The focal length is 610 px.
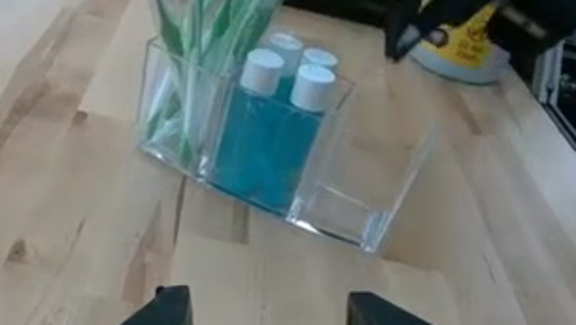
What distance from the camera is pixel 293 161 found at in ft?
1.32

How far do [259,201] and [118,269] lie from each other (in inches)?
4.63

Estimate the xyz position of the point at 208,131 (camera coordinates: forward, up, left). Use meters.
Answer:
(0.406, 0.020, 0.054)

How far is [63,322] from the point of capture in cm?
31.2

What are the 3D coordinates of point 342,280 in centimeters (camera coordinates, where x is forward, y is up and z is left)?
(39.8, -7.7, -3.4)

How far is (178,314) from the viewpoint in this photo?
0.300ft

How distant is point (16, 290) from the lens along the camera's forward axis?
31.8cm

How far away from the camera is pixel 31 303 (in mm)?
314

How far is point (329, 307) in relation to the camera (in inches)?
14.81

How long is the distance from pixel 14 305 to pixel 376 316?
0.899 ft

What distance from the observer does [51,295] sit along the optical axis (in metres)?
0.32

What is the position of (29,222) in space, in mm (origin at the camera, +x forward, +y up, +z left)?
(358, -36, 159)

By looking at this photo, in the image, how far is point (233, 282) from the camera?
1.204 feet

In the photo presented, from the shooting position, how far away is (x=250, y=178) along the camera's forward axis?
422mm
